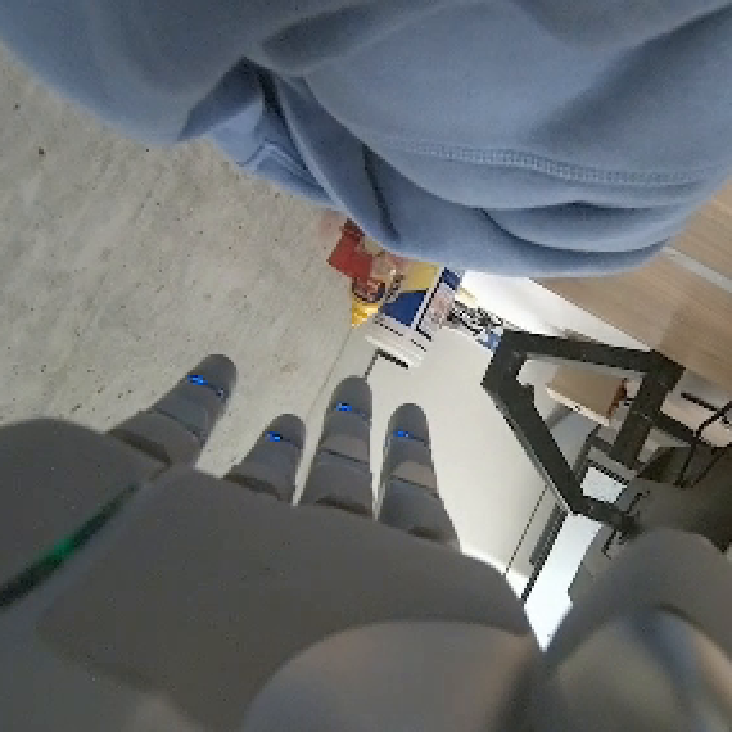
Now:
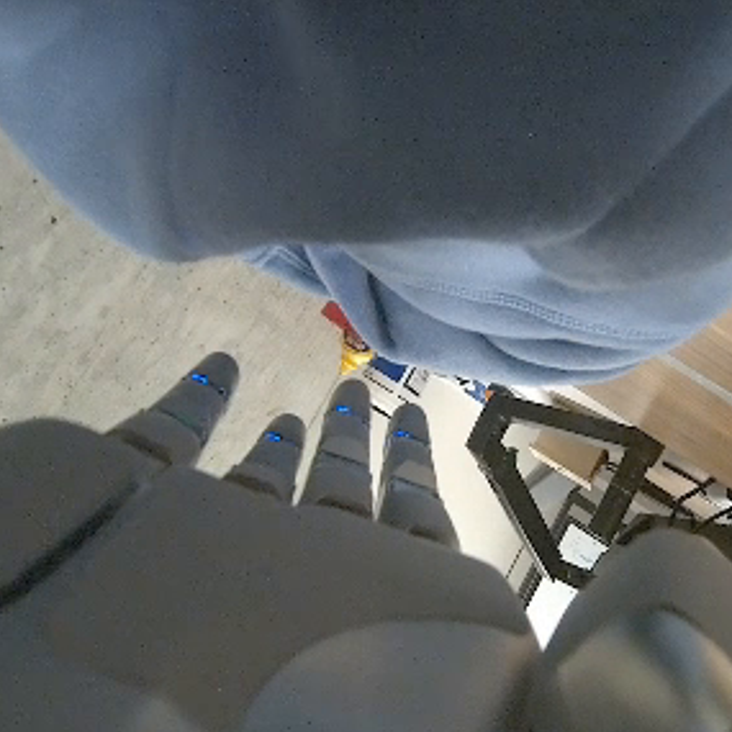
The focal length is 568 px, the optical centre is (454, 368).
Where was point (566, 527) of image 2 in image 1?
[586, 468]
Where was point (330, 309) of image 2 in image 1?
[336, 253]
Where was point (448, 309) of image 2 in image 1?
[451, 180]
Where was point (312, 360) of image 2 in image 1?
[321, 315]
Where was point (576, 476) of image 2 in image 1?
[594, 413]
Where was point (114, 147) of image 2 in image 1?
out of view
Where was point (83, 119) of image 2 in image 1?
out of view
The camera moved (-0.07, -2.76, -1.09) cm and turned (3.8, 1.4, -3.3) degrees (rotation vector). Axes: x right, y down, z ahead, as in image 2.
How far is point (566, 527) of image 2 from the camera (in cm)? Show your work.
Same point in image 1: (586, 468)
Lens distortion: small, but non-square pixels can throw off triangulation
Estimated depth ≈ 210.4 cm
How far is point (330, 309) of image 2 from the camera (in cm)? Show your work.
Same point in image 1: (336, 253)
Lens distortion: small, but non-square pixels can throw off triangulation
Estimated depth ≈ 97.5 cm
